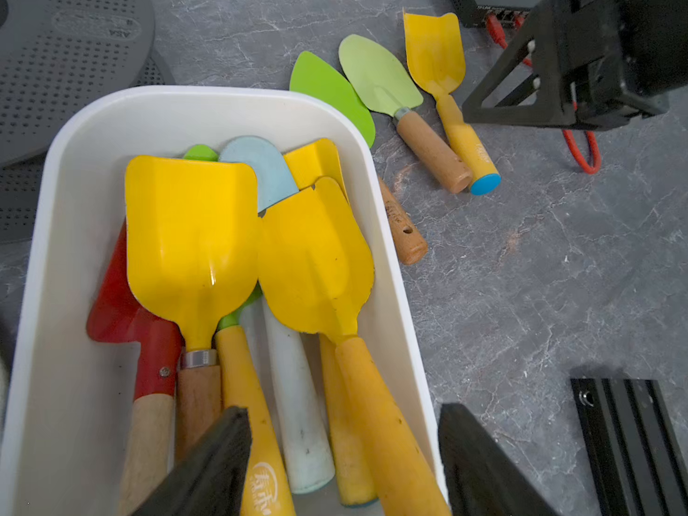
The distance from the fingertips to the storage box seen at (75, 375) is five inches.
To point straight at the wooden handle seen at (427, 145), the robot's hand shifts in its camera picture up.
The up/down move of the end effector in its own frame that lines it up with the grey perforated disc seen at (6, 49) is four inches up.
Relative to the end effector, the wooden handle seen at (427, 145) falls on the right.
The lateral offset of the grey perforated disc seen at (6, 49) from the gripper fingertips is seven inches to the left.
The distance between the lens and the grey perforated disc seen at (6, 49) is six inches.
